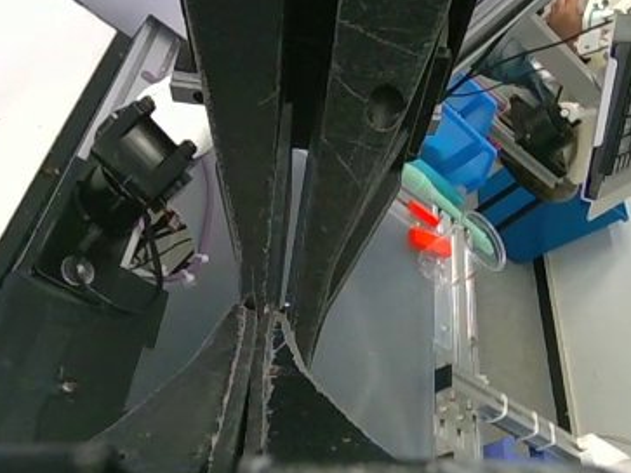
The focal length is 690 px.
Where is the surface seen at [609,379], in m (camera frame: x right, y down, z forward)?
(1.062, 0.520, 2.511)

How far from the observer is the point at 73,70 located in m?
0.711

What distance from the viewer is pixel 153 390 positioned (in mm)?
593

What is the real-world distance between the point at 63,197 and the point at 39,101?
0.109 meters

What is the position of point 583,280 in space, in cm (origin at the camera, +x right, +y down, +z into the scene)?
(108.1, 18.0, 281.3)

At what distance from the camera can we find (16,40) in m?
0.678

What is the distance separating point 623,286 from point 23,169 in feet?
8.203

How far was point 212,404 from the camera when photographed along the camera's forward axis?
0.300 ft

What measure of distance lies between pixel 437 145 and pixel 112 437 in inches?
42.08

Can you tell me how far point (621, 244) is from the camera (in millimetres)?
2738

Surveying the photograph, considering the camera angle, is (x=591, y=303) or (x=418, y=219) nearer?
(x=418, y=219)

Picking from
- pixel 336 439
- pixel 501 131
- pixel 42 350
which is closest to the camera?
pixel 336 439

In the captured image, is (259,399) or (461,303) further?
(461,303)

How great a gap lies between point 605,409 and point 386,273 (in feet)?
6.281

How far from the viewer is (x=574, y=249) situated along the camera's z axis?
2.920 m

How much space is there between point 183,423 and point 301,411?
0.015 metres

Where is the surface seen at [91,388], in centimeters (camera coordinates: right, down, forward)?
(-18.5, 12.5, 55.1)

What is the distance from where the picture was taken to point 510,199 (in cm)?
196.9

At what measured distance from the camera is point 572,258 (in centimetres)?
291.0

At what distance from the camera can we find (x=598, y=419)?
2.473 m

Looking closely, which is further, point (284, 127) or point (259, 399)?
point (284, 127)

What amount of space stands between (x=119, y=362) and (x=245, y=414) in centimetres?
52.4

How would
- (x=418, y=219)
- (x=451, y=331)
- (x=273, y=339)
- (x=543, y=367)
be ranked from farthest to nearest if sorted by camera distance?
1. (x=543, y=367)
2. (x=418, y=219)
3. (x=451, y=331)
4. (x=273, y=339)
